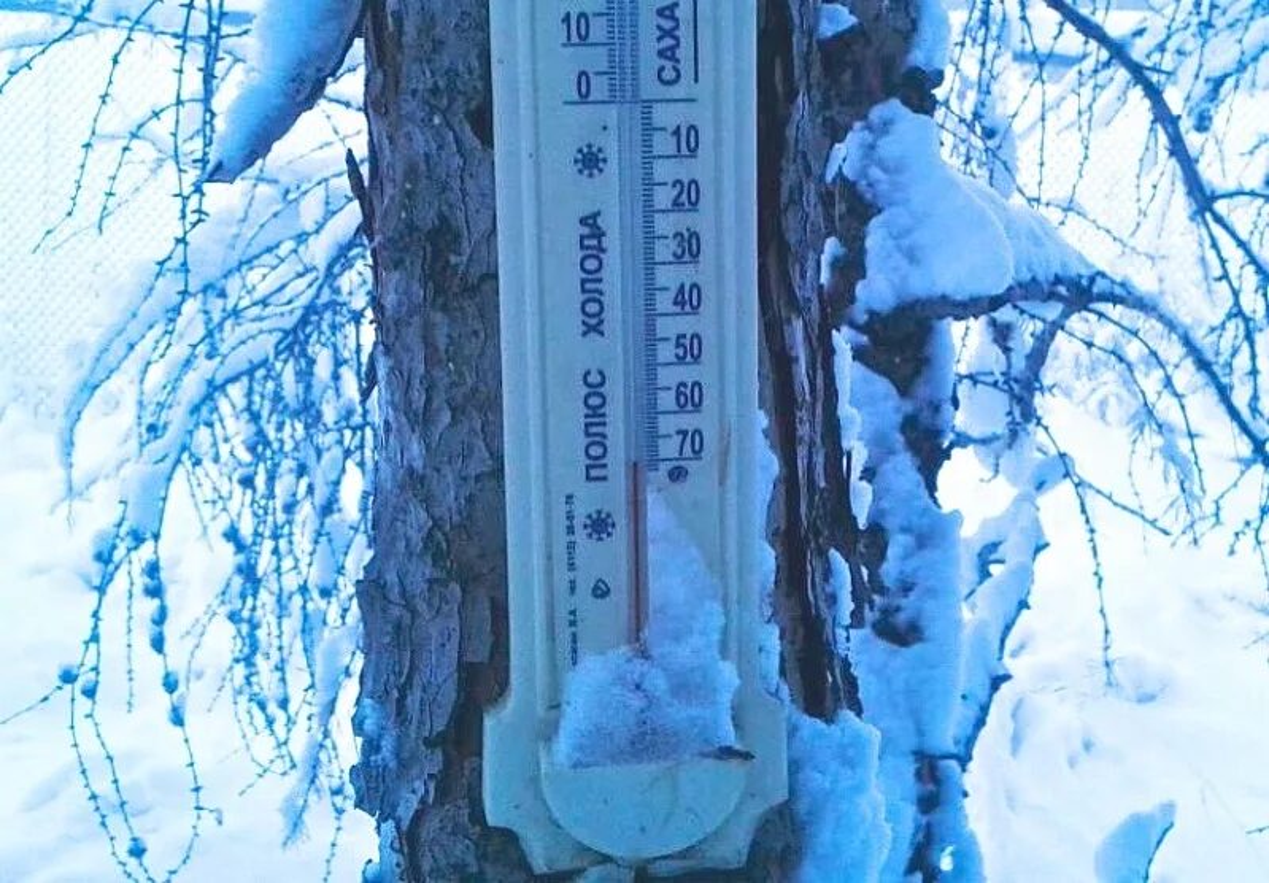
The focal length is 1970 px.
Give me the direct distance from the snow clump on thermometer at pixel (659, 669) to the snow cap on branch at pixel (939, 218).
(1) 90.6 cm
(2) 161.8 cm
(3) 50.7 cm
(3) 50.7 cm
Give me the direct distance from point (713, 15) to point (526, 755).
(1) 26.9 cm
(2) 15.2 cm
(1) 26.9 cm
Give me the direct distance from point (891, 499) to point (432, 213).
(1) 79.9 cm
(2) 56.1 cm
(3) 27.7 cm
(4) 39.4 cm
(2) 56.1 cm
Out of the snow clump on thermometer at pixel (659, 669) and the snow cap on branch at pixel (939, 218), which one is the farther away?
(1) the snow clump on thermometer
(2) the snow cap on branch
(2) the snow cap on branch
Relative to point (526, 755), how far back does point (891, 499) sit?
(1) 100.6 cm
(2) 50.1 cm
(2) 50.1 cm
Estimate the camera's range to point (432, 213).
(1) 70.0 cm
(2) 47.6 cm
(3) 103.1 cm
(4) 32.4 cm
(1) 70.0 cm
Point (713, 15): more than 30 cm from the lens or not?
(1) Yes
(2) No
(1) Yes
